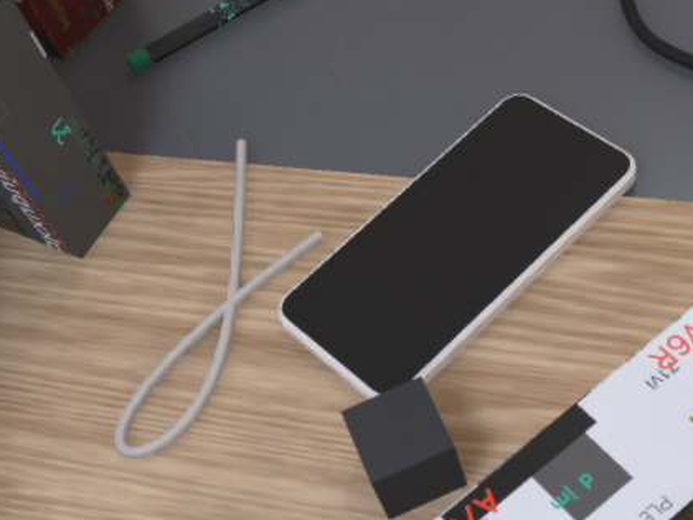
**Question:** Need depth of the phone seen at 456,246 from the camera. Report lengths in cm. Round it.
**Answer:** 45

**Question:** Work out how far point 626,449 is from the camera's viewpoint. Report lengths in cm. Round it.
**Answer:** 30

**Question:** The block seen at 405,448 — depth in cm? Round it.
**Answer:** 38

